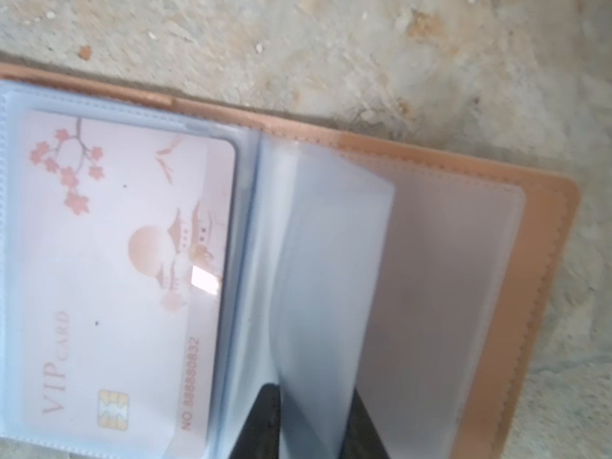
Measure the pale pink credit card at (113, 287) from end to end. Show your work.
Real span ~ 8.7 cm
Endpoints: (98, 443), (129, 125)
Apparent span = sqrt((129 - 98)**2 + (443 - 125)**2) = 320 px
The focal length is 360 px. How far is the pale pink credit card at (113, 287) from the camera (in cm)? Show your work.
Depth = focal length * real span / apparent span = 360 * 8.7 / 320 = 9.8 cm
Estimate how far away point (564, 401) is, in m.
0.104
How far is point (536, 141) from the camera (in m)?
0.092
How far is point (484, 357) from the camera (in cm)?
10.2
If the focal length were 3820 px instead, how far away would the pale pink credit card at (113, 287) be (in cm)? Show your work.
Depth = focal length * real span / apparent span = 3820 * 8.7 / 320 = 103.9 cm
